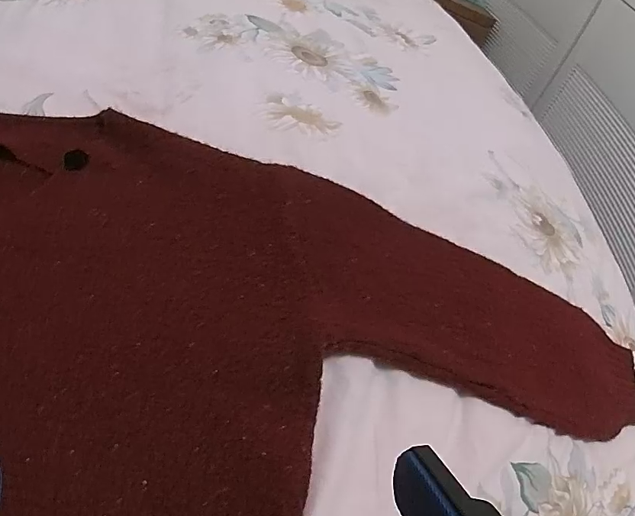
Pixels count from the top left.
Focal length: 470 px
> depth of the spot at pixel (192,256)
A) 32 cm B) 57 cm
A
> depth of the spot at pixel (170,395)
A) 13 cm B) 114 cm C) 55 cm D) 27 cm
D
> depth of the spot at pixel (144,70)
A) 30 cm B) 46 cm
B
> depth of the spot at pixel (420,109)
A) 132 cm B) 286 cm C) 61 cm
C
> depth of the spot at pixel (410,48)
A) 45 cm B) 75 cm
B
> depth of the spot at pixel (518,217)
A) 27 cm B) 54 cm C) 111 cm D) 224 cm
B
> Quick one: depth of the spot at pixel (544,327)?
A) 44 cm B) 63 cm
A
